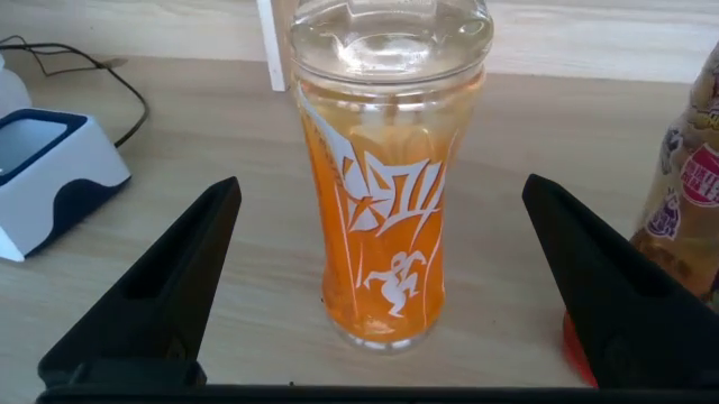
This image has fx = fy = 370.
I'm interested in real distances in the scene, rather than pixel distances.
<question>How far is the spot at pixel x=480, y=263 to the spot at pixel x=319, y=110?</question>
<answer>17.8 centimetres</answer>
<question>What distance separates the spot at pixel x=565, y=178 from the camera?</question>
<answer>31.2 centimetres</answer>
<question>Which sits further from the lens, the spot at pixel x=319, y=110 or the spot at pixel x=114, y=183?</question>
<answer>The spot at pixel x=114, y=183</answer>
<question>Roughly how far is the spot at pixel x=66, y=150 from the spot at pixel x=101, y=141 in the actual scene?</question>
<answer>3.0 centimetres</answer>
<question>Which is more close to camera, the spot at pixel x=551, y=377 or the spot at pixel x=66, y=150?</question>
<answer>The spot at pixel x=551, y=377</answer>
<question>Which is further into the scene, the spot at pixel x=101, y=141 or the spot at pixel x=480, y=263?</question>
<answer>The spot at pixel x=101, y=141</answer>
